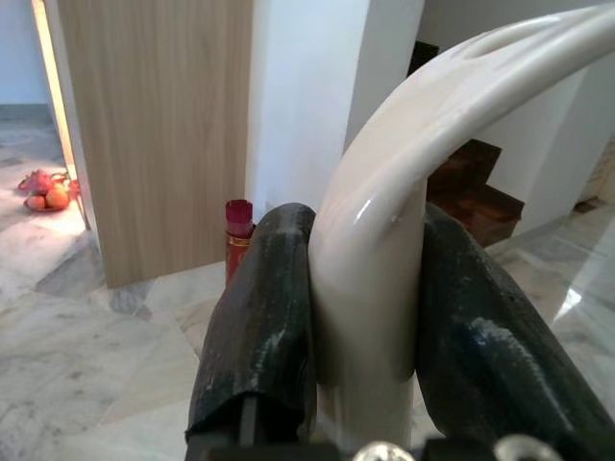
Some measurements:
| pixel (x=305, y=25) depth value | 38.0 in. |
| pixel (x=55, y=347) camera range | 39.4 in. |
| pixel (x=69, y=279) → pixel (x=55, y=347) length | 11.3 in. |
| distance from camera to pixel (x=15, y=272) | 48.2 in. |
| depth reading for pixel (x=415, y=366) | 2.8 in. |
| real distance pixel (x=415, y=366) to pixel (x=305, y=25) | 40.7 in. |
